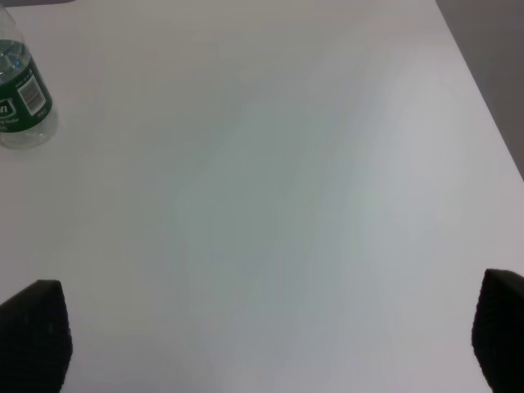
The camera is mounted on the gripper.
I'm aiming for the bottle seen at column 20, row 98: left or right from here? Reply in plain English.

Aligning the TCP with the bottle seen at column 20, row 98 requires a shift to the left.

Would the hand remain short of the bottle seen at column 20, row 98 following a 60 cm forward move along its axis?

no

